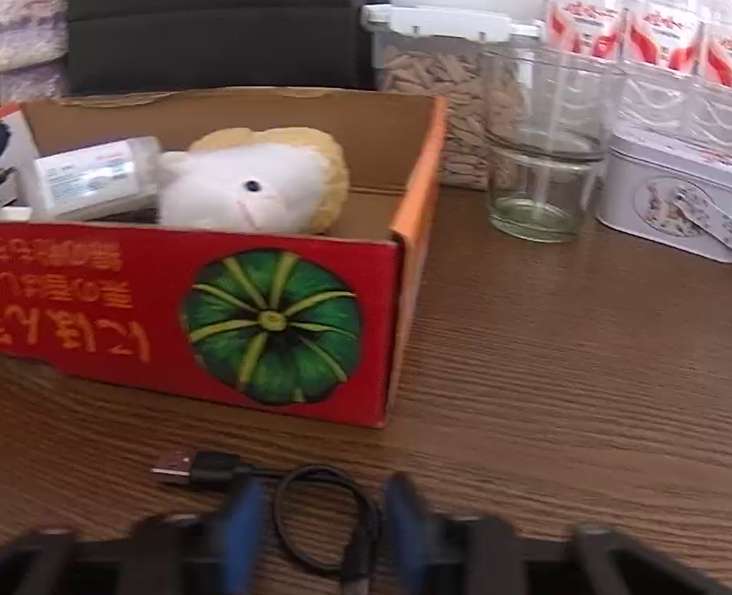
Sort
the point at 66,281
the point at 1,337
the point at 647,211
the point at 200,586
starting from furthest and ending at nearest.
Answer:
1. the point at 647,211
2. the point at 1,337
3. the point at 66,281
4. the point at 200,586

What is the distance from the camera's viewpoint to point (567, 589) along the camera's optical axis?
3.17 inches

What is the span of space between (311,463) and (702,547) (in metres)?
0.133

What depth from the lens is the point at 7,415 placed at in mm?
193

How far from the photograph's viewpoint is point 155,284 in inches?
7.00

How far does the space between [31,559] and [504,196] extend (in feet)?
1.043

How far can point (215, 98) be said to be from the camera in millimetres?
372

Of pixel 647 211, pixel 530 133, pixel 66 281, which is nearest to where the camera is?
pixel 66 281

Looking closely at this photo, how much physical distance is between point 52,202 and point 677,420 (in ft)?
1.053

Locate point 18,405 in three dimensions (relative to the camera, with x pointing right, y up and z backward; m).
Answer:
(-0.135, -0.040, -0.198)

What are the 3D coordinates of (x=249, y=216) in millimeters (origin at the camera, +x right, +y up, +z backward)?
(-48, 34, -239)

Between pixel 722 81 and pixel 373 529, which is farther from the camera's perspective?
pixel 722 81

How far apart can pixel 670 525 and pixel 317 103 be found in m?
0.310

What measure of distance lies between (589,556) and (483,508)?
3.80 inches

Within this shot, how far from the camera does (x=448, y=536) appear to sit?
0.095 m

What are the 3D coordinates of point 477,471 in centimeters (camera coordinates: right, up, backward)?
(3.7, -5.6, -18.4)

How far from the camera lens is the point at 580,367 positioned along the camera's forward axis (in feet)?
0.772

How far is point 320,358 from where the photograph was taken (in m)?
0.184

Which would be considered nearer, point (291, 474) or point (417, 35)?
point (291, 474)

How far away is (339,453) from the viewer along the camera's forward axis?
0.189 m

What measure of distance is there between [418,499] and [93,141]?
0.395 meters

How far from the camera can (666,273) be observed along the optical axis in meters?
0.319

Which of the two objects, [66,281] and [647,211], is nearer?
[66,281]
